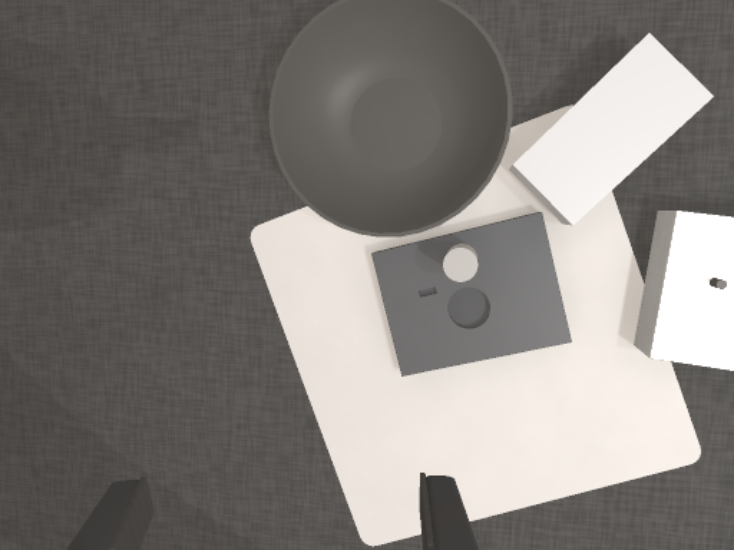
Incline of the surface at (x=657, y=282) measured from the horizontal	89 degrees
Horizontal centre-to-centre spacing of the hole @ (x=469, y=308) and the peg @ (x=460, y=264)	3.8 centimeters
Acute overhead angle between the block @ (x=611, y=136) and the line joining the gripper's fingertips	44 degrees
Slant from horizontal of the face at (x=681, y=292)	0 degrees
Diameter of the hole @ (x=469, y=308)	3.2 centimeters
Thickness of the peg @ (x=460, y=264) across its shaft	2.3 centimeters
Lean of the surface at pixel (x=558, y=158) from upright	90 degrees
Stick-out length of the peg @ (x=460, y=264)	5.3 centimeters
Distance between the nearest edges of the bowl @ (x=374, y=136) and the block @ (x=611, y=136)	0.9 centimeters
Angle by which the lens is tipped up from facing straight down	11 degrees
